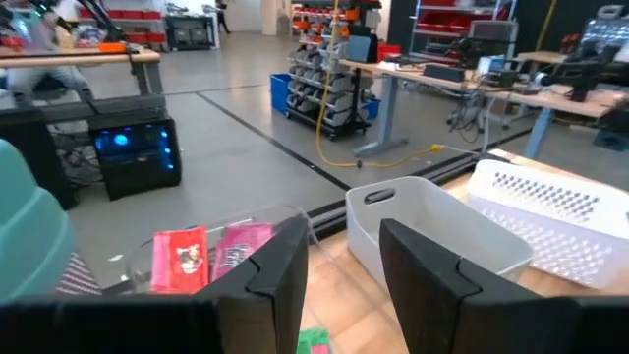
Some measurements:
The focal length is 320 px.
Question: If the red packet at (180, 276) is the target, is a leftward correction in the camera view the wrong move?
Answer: no

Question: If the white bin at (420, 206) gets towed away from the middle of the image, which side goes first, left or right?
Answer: right

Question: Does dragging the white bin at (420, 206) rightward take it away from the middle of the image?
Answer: yes

